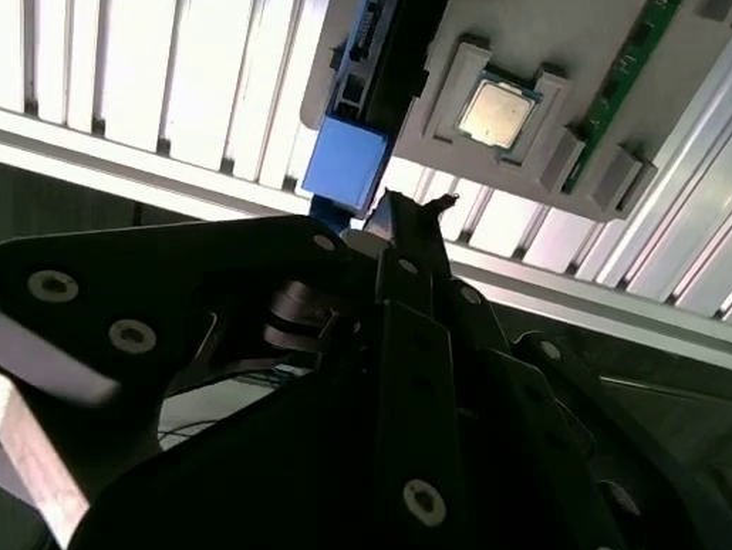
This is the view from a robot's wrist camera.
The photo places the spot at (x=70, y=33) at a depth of 30.7 centimetres.
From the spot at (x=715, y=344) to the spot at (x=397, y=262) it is 39.4 centimetres.
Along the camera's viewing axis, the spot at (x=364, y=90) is 16.9 centimetres out.
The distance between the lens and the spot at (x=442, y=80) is 30.9 centimetres.
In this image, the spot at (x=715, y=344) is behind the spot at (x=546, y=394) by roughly 32.4 centimetres.
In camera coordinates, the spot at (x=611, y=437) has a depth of 10.1 centimetres.
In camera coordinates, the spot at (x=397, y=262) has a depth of 12.0 centimetres.
